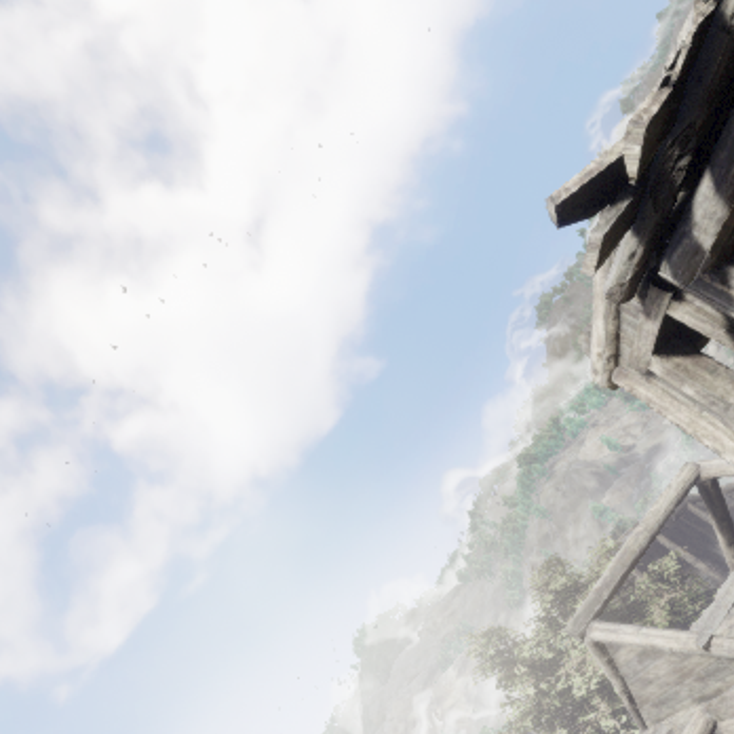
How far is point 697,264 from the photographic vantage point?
23.5 ft

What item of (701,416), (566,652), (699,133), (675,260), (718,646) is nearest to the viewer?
(699,133)

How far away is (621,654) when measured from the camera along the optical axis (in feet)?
50.1

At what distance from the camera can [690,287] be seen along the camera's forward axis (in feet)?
24.1

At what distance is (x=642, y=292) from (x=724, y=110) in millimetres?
1931

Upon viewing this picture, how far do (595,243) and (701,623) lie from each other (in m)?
9.56

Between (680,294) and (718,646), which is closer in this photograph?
(680,294)

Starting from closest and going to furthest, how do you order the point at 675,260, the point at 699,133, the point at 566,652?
the point at 699,133
the point at 675,260
the point at 566,652

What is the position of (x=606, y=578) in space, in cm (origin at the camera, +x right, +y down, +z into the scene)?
(532, 501, 1595)

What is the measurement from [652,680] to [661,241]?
38.2 feet

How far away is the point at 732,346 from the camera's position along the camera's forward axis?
771cm

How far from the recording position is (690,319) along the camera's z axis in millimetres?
7879

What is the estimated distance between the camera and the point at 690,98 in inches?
241

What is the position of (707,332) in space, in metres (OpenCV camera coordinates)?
(3.43, -0.24, 7.83)

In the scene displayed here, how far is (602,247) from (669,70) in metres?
1.40

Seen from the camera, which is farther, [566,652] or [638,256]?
[566,652]

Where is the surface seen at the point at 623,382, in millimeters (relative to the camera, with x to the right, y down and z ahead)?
(3112, 327, 9209)

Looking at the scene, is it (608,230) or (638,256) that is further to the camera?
(638,256)

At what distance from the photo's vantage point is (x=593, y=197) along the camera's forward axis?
6666mm

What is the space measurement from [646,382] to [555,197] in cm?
355

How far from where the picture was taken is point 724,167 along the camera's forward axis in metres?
6.41

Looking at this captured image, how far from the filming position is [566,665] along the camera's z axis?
83.0ft

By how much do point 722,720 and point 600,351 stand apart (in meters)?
9.71
